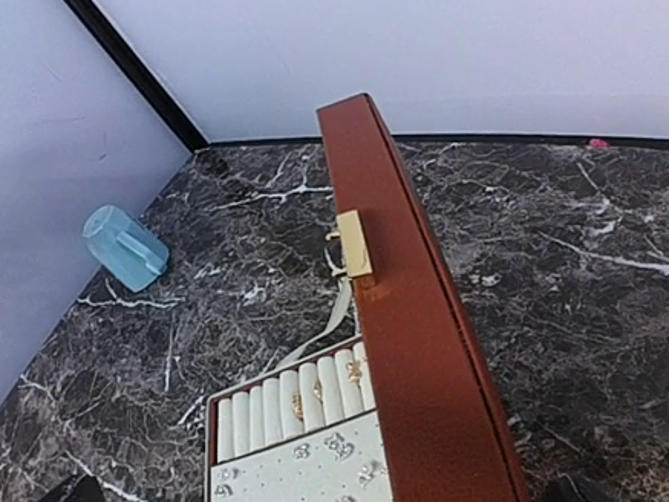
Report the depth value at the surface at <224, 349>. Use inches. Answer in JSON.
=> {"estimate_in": 21.0}
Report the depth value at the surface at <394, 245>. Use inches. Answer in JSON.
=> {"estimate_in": 6.4}
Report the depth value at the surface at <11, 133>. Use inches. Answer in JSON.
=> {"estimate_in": 28.9}
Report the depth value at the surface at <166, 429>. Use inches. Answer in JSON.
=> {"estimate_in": 19.5}
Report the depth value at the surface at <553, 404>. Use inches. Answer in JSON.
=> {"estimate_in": 12.9}
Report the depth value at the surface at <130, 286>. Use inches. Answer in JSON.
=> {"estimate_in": 27.5}
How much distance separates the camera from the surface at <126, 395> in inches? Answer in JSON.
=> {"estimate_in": 22.2}
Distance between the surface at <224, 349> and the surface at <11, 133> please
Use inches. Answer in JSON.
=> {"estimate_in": 21.5}
